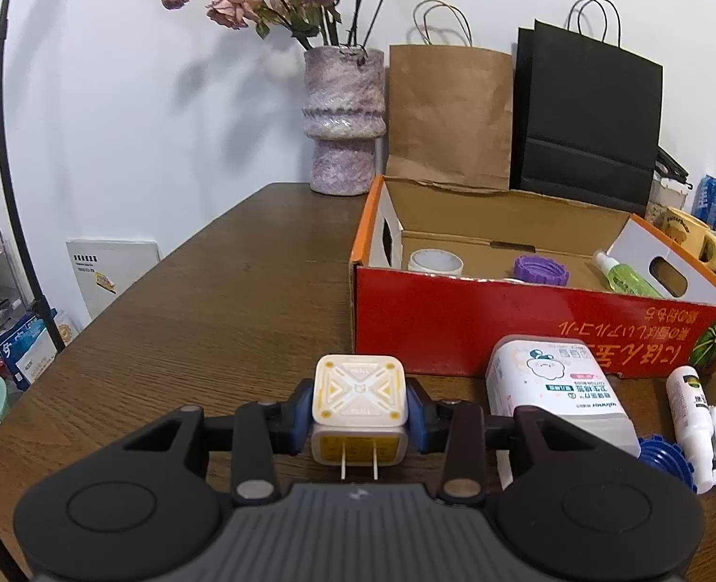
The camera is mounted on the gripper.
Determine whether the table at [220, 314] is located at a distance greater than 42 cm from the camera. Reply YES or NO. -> NO
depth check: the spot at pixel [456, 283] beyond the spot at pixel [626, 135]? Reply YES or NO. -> NO
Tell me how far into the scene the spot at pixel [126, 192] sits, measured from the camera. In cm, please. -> about 74.0 cm
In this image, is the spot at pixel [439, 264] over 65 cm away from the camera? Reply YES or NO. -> NO
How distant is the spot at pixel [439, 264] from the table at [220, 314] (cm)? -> about 18.8 cm
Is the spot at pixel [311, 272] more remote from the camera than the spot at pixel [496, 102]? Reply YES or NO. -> NO
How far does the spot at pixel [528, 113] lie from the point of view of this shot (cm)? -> about 44.6 cm
